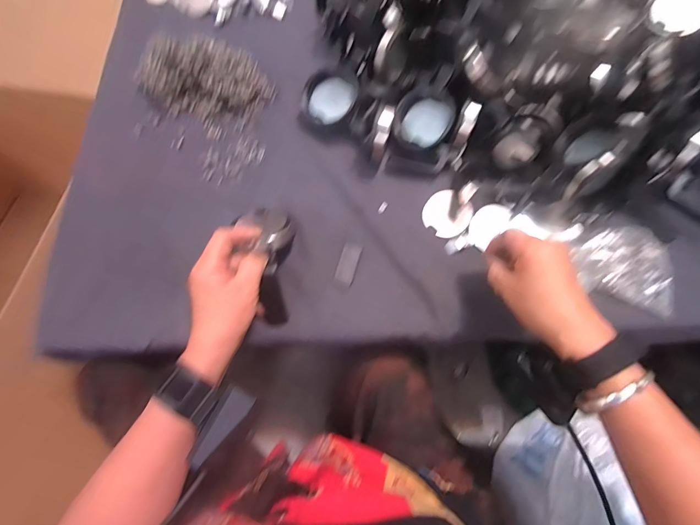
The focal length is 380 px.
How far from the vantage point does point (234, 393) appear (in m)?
0.326

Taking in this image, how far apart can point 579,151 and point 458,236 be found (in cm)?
19.7

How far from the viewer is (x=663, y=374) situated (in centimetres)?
74.4

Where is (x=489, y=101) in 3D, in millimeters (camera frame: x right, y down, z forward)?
(163, -188, 446)

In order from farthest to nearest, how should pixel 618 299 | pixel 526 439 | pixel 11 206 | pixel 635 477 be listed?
pixel 11 206 > pixel 526 439 > pixel 618 299 > pixel 635 477

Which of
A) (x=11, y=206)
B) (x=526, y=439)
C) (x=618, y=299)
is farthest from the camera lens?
(x=11, y=206)

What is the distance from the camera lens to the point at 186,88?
19.76 inches

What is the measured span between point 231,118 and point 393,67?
22.8 centimetres

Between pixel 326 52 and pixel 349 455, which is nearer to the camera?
pixel 349 455

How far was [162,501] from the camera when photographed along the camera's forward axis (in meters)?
0.307

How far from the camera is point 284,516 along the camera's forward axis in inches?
12.53

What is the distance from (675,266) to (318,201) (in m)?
0.418

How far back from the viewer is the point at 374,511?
1.093 feet

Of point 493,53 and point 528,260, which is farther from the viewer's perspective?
point 493,53

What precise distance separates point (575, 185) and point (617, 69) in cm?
16.2

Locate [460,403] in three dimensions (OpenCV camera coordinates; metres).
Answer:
(0.244, 0.309, 0.841)

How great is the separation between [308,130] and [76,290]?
32.8 cm

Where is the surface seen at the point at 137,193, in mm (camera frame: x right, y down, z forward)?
(-248, -80, 447)

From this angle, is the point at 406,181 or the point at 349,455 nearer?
the point at 349,455

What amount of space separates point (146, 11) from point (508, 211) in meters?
0.609

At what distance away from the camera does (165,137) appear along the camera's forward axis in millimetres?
494

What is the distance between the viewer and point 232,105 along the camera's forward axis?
0.507 m

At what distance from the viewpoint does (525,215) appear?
18.27 inches
